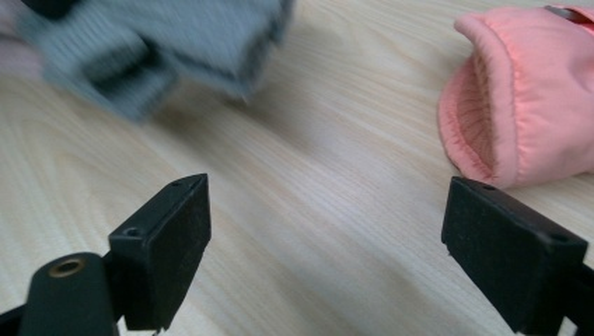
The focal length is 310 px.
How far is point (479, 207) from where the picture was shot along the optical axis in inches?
3.07

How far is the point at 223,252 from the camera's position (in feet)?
0.44

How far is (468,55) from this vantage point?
18.1 cm

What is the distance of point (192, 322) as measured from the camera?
120 millimetres

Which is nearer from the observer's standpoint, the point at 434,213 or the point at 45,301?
the point at 45,301

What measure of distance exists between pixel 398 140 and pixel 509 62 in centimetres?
5.7

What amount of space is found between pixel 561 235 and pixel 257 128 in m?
0.14

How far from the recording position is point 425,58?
183 mm

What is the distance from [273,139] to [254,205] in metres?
0.04

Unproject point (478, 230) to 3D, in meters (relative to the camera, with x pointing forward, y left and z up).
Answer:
(0.078, -0.047, -0.016)

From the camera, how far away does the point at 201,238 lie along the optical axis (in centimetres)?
8.2

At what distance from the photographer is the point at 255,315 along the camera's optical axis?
12.0 cm

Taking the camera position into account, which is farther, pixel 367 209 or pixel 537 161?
pixel 367 209

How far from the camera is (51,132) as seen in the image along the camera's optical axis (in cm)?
17.8

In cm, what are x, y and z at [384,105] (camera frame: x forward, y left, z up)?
(16.7, -4.8, 3.4)

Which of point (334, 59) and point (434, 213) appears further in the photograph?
point (334, 59)

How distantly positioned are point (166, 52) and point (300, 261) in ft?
0.33
